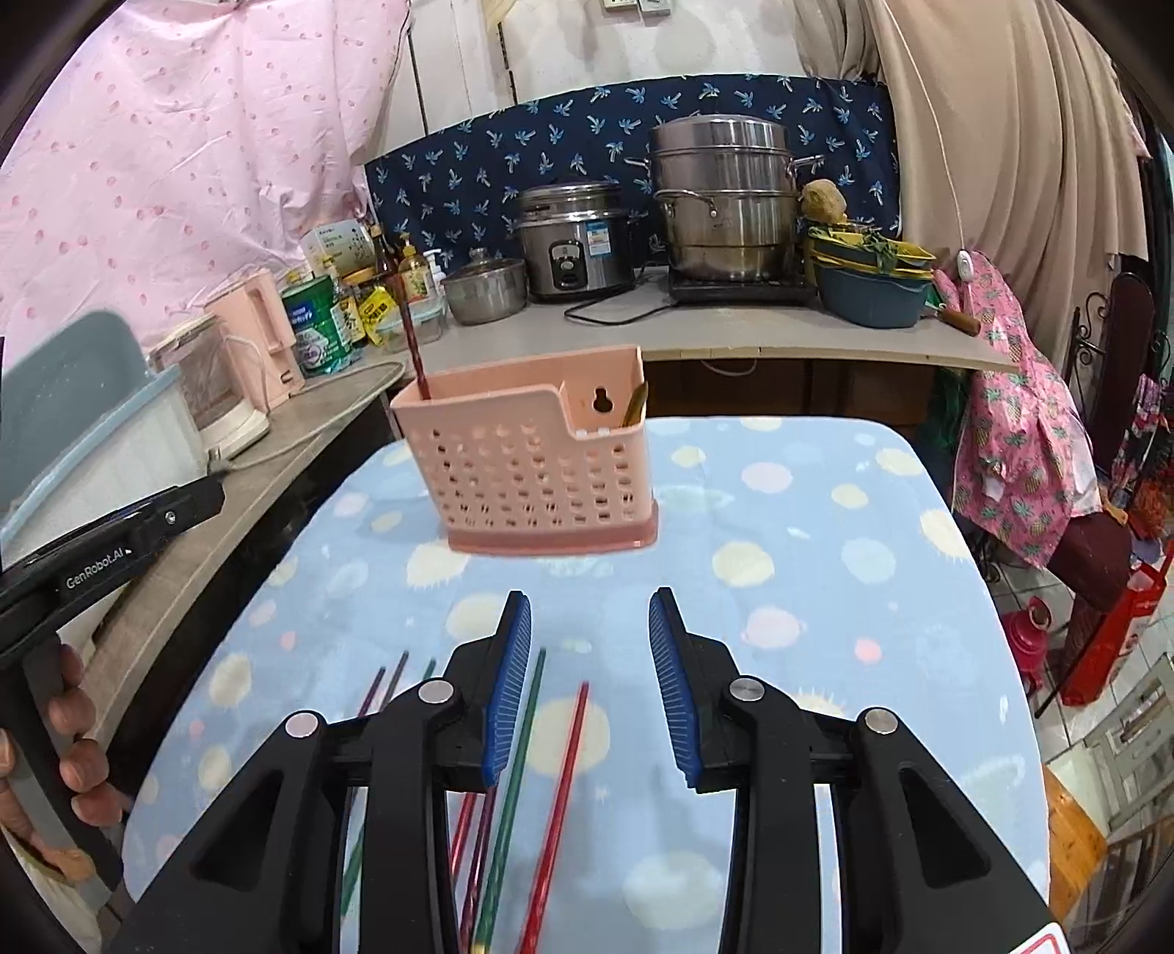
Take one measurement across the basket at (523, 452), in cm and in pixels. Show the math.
Real size ~ 16.0 cm
Edge pixels: (513, 359), (539, 555)
Size in pixels = sqrt((539 - 513)**2 + (555 - 359)**2) = 198 px
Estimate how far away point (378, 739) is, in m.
0.062
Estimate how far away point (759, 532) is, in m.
0.350
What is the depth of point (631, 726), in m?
0.243
